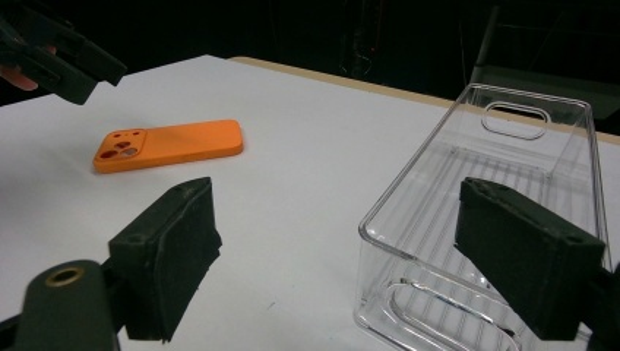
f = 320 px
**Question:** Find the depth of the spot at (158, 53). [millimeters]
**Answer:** 1228mm, roughly.

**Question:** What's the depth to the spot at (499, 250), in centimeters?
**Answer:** Approximately 8.3cm.

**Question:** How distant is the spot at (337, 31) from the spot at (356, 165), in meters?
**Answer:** That's roughly 1.490m.

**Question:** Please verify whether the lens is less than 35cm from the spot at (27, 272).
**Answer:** yes

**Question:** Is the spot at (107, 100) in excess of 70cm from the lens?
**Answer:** no

